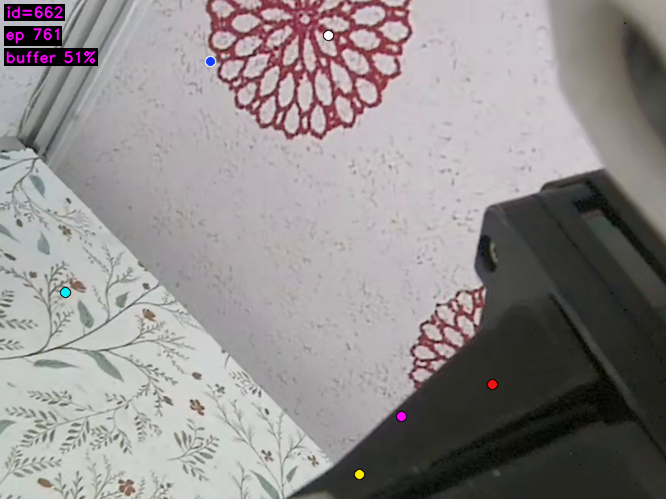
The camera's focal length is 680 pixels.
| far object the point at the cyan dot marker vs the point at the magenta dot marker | point at the cyan dot marker |
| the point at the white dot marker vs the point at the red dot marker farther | point at the white dot marker |
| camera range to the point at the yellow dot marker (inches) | 4.5 |
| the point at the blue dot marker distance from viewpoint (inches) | 28.4 |
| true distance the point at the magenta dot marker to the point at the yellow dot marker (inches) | 0.5 |
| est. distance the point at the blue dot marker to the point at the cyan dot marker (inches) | 10.9 |
